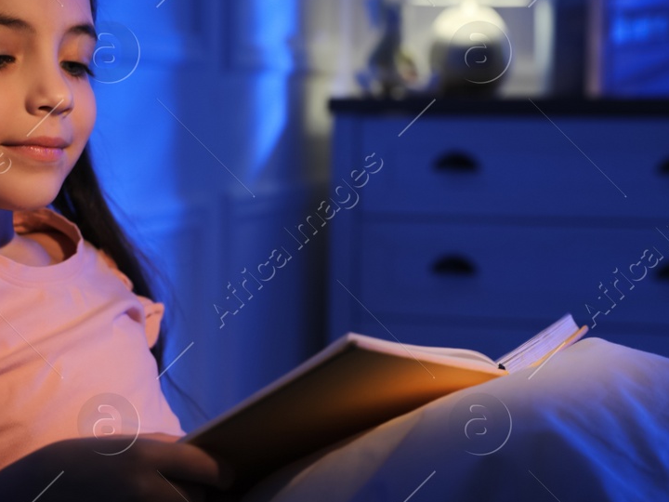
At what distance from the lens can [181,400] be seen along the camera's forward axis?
204 centimetres

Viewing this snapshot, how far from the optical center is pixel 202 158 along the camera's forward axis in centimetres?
220

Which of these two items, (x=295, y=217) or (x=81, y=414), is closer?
(x=81, y=414)

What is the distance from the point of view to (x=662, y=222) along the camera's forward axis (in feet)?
8.18

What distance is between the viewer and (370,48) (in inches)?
124

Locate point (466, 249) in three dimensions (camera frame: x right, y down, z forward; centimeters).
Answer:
(31, 0, 260)

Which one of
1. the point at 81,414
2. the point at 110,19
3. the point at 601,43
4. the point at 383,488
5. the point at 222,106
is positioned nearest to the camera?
the point at 383,488

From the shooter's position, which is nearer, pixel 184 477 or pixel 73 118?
pixel 184 477

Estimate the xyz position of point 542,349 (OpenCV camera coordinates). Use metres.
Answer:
(0.16, 0.07, 0.84)

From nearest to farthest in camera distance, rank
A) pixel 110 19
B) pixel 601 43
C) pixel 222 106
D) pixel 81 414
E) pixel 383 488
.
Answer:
pixel 383 488
pixel 81 414
pixel 110 19
pixel 222 106
pixel 601 43

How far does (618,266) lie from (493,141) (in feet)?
1.31

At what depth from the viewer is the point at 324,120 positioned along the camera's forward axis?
10.3 ft

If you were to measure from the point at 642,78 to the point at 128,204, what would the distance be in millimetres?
1580

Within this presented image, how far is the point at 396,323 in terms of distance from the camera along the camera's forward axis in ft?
8.73

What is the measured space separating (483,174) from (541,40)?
76cm

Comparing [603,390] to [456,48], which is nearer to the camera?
[603,390]

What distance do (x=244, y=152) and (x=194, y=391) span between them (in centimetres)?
58

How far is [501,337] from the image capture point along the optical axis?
2.60 m

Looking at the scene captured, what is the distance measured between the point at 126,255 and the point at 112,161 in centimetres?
65

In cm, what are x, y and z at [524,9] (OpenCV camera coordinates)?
(55, -70, 321)

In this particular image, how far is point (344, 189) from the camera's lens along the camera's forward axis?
2.67m

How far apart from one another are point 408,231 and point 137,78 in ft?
3.12

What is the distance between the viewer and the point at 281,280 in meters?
2.77
